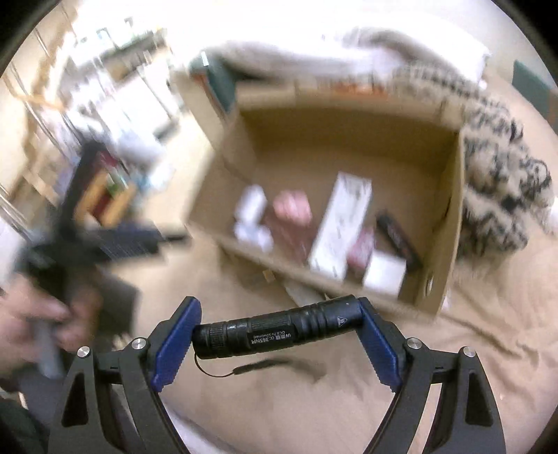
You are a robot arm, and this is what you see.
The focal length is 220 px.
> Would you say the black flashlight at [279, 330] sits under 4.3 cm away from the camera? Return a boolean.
False
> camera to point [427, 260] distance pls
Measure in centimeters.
19.6 cm
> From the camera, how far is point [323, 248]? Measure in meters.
0.250 m
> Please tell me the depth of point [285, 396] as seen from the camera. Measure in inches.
7.7 in
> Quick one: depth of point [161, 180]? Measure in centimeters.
138.7 cm
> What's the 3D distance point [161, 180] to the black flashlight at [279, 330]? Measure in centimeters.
163.3 cm
